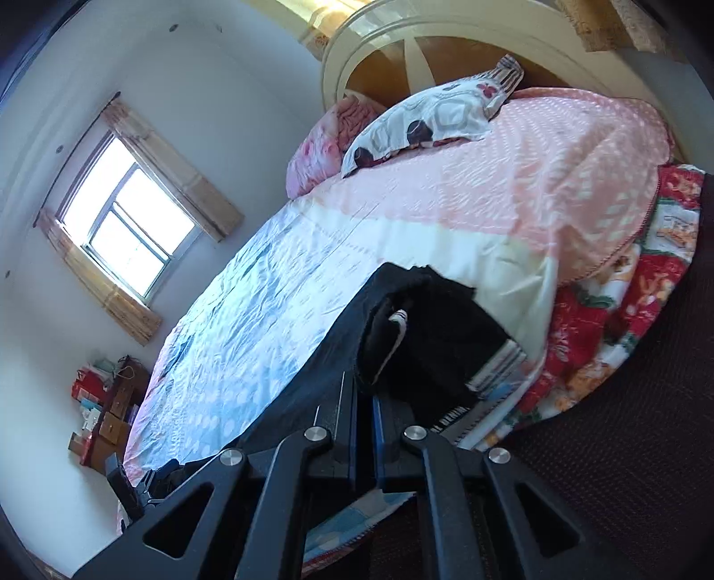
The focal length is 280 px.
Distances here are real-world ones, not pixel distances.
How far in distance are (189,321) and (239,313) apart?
2.554 ft

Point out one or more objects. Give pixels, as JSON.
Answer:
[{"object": "cluttered wooden cabinet", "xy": [110, 415]}, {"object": "red floral blanket", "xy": [625, 303]}]

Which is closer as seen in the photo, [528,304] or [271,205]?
[528,304]

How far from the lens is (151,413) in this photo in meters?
0.725

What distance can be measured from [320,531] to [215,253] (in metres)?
2.458

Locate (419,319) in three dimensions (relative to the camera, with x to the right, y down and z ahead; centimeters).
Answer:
(3.1, 0.6, 14.0)

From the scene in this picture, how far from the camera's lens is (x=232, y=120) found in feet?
5.831

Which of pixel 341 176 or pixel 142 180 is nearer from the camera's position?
pixel 341 176

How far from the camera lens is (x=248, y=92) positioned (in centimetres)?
171.2

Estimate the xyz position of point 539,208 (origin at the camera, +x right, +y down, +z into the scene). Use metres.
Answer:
(0.135, -0.074, 0.164)

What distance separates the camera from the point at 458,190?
0.970ft

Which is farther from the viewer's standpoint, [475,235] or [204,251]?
[204,251]

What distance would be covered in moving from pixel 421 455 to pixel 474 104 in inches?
23.76

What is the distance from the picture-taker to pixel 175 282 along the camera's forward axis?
212.0cm

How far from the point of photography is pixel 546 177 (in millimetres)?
174

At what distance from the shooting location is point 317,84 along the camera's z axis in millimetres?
1173

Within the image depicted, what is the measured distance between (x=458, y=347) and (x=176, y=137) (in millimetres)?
2674

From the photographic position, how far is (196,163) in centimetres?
180.6
